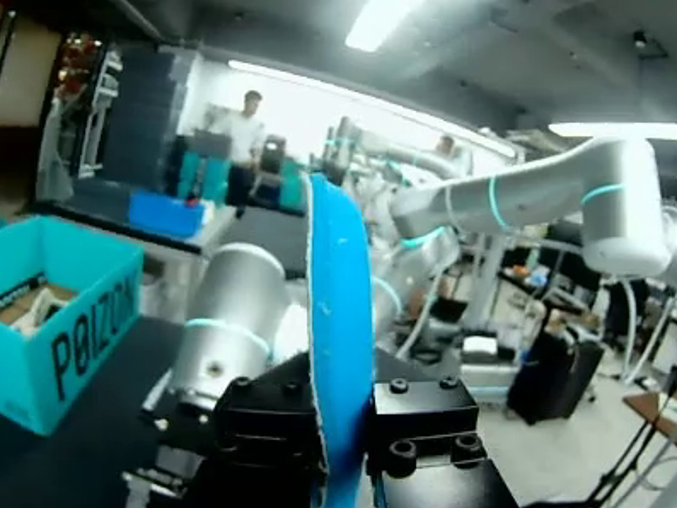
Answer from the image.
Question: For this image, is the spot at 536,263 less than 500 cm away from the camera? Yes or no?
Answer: Yes.

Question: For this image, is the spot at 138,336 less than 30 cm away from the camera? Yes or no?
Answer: No.

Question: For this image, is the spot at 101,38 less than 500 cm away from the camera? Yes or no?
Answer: Yes.

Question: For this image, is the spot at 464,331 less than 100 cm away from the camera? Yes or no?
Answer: No.

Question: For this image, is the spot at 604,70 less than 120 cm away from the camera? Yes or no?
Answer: No.

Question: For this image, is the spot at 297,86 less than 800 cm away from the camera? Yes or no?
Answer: Yes.

